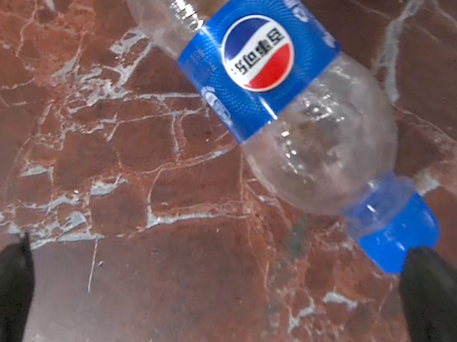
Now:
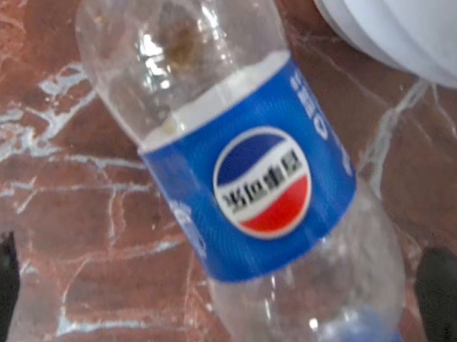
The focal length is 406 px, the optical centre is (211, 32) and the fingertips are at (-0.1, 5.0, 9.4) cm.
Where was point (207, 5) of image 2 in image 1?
out of view
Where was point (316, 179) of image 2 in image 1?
[297, 46]
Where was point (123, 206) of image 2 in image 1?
[182, 127]
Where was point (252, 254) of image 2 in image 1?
[259, 105]
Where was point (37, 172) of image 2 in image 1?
[117, 110]
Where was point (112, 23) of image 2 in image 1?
out of view
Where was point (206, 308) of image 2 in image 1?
[259, 199]
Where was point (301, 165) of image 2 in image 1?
[283, 37]
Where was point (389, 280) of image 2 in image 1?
[375, 124]
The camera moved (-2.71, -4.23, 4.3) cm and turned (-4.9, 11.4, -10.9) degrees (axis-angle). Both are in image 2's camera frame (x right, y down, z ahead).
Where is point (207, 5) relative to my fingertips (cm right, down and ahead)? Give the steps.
Match in image 1: out of view, so can't triangulate
Depth by eye ≈ 10.9 cm
Right of the camera = (x - centre x) * depth / focal length = (207 - 211) * 10.9 / 406 = -0.1 cm
Down from the camera = (y - centre y) * depth / focal length = (5 - 32) * 10.9 / 406 = -0.7 cm
Offset = (right, down, depth) - fingertips = (-0.1, -0.7, 10.9) - (-0.1, 5.0, 9.4) = (0.0, -5.7, 1.5) cm
Would the fingertips close on that exact spot? no
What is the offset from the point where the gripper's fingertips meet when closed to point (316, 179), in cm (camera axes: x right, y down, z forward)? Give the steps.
Match in image 1: (297, 46)
Lens distortion: small
With the camera's turn undone = (297, 46) rotated by (4.9, -11.4, 10.9) degrees = (215, 20)
Parallax in y = 20 - 179 = -159 px
Pixels from centre = 20 - 32 = -12 px
Depth = (focal length * move down - pixels from centre * move ahead) / parallax = (406 * (-4.23) - (-12) * 4.3) / (-159) = (-1717.38 - (-51.6)) / (-159) = -1665.78 / (-159) = 10.5 cm
Right of the camera ≈ 2.7 cm
Down from the camera ≈ 3.6 cm
Offset = (right, down, depth) - fingertips = (2.7, 3.6, 10.5) - (-0.1, 5.0, 9.4) = (2.8, -1.4, 1.1) cm
Would the fingertips close on that exact spot? no
